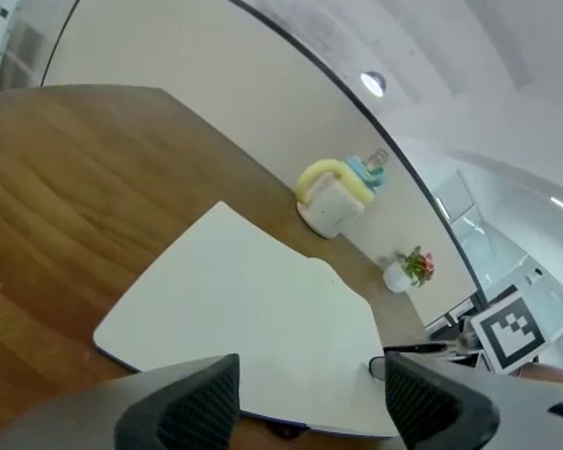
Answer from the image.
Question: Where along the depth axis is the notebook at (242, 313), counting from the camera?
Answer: Approximately 6.0 in.

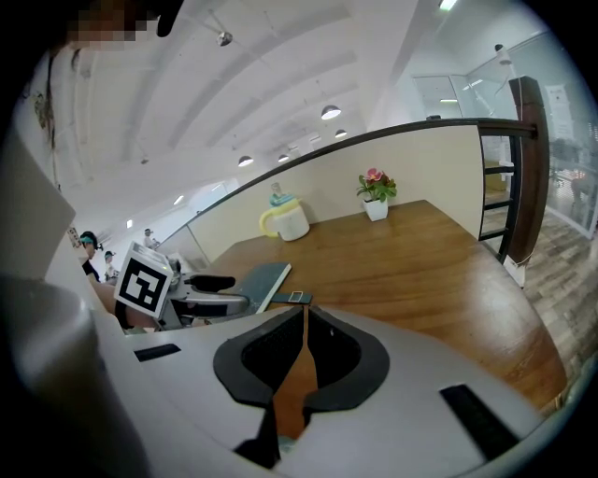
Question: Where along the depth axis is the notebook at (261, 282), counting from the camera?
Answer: Approximately 13.0 in.

